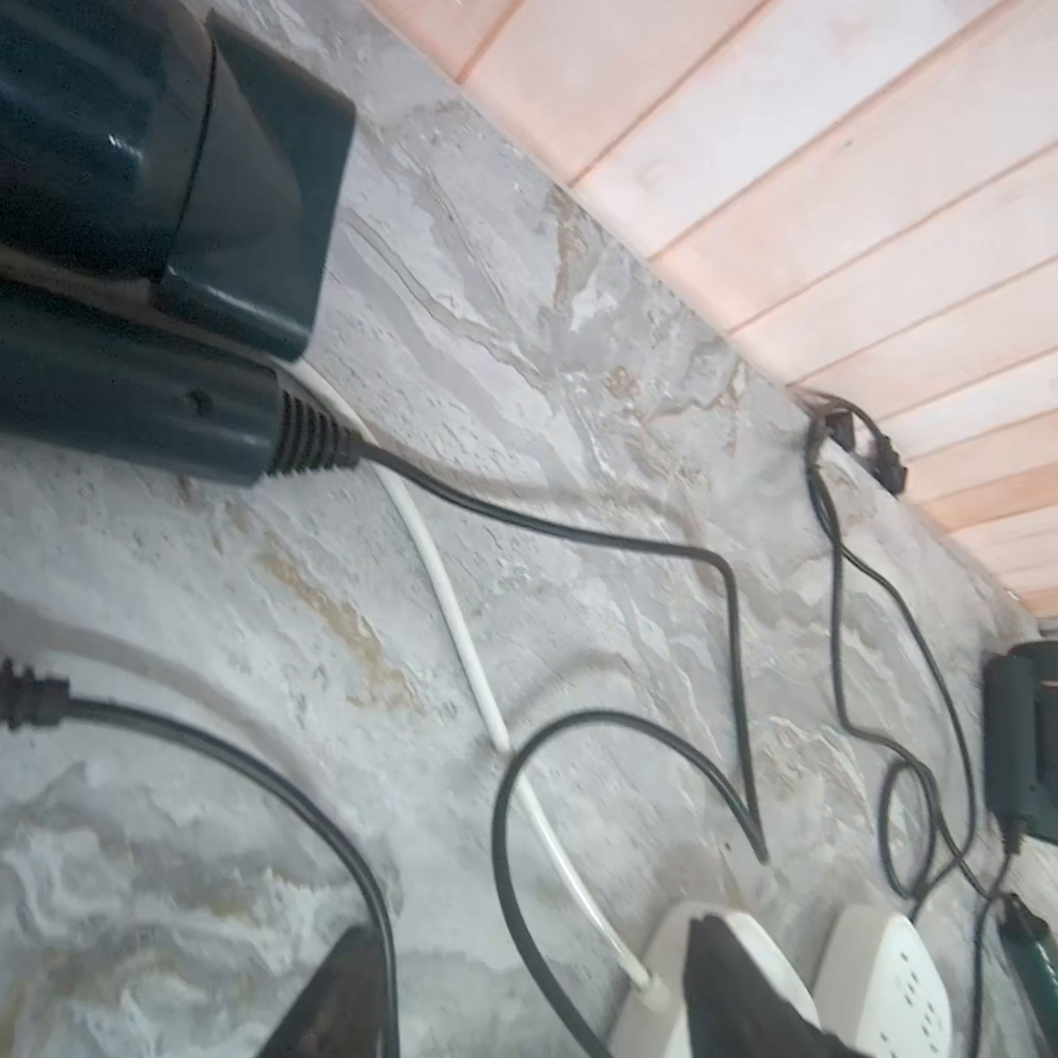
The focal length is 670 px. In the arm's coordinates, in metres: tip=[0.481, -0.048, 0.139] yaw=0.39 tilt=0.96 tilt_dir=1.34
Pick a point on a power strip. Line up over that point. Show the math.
Power strip: pixel (878, 982)
Where the gripper would land: (258, 862)
Error right in the picture ≈ 0.295 m
Error up in the picture ≈ -0.074 m
Picture right, in the arm's axes = (cos(yaw), sin(yaw)) = (cos(0.39), sin(0.39)) = (0.925, 0.380)
Picture up, in the arm's axes = (-sin(yaw), cos(yaw)) = (-0.380, 0.925)
Move = error right × picture right + error up × picture up = 0.295 × (0.925, 0.380) + (-0.074) × (-0.380, 0.925) = (0.301, 0.044) m
Target = tip + move = (0.481, -0.048) + (0.301, 0.044) = (0.782, -0.004) m
Length of the move = √(0.301² + 0.044²) = 0.304 m
Lined up before the move (within 0.02 m)? 0.304 ≥ 0.02, so no
